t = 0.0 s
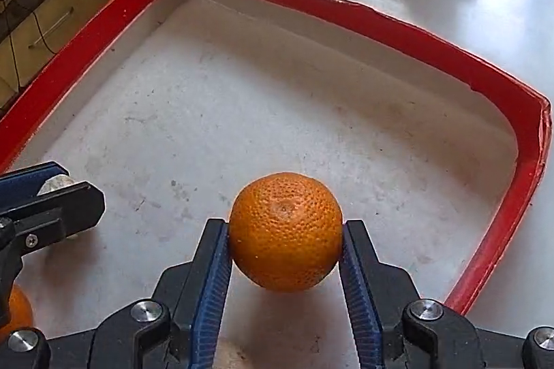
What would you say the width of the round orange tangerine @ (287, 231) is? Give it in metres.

0.03 metres

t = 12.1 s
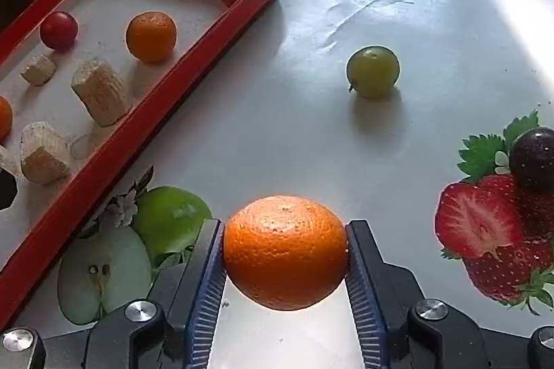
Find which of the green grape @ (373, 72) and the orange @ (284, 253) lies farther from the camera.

the green grape

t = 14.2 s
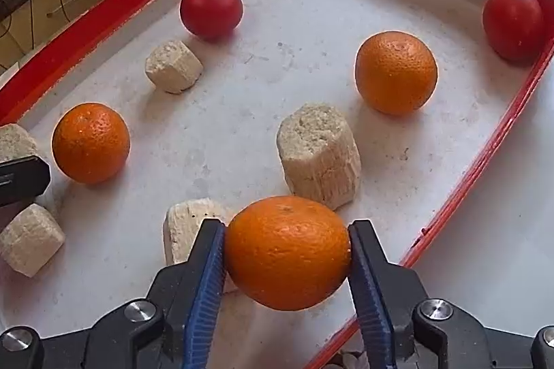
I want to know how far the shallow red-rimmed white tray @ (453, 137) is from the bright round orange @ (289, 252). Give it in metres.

0.10 metres

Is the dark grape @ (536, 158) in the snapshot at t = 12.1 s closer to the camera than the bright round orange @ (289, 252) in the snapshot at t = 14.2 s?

no

